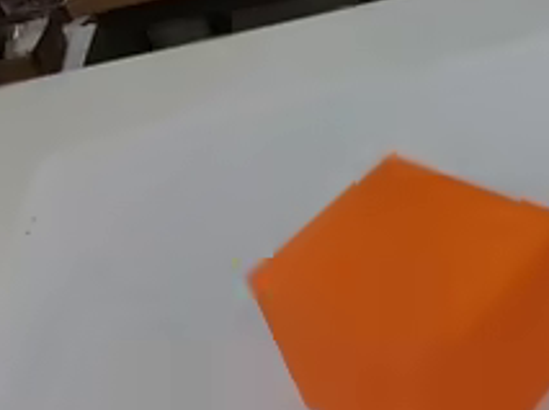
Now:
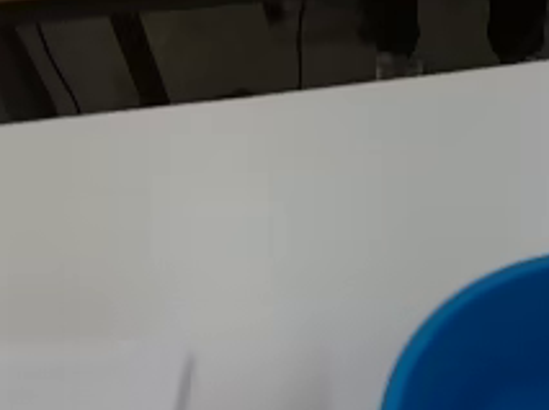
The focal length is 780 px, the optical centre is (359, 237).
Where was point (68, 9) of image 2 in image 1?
[200, 5]
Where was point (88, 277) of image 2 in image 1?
[341, 118]
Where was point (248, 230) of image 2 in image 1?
[487, 65]
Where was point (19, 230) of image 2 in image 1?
[260, 97]
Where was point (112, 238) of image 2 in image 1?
[352, 90]
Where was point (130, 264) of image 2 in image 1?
[378, 104]
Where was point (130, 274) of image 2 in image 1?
[381, 111]
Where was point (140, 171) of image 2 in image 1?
[361, 42]
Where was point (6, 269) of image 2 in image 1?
[258, 124]
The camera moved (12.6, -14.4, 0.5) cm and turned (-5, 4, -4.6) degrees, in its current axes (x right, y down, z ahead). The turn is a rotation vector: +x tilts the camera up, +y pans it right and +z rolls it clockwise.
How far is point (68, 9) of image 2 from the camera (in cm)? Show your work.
Same point in image 1: (200, 5)
Lens distortion: small
With the camera's turn undone = (200, 5) rotated by (5, -4, 4.6) degrees = (159, -91)
Parallax in y = -91 - 9 = -100 px
Pixels from centre = -91 - 237 = -328 px
Depth = (focal length × move down - pixels from centre × move ahead) / parallax = (780 × (-14.4) - (-328) × 0.5) / (-100) = (-11232 - (-164)) / (-100) = -11068 / (-100) = 110.7 cm
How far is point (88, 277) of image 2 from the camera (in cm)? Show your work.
Same point in image 1: (341, 118)
Lens distortion: small
With the camera's turn undone = (341, 118) rotated by (5, -4, 4.6) degrees = (298, 43)
Parallax in y = 43 - 277 = -234 px
Pixels from centre = 43 - 237 = -194 px
Depth = (focal length × move down - pixels from centre × move ahead) / parallax = (780 × (-14.4) - (-194) × 0.5) / (-234) = (-11232 - (-97)) / (-234) = -11135 / (-234) = 47.6 cm
